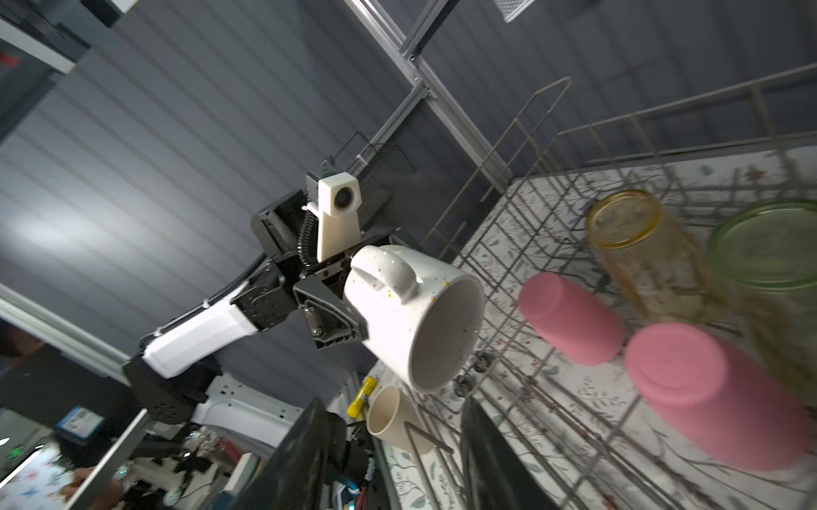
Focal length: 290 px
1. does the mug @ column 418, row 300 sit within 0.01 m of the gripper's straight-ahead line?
nope
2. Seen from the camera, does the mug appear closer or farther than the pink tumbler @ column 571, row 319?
closer
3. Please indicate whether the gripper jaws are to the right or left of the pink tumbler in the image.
left
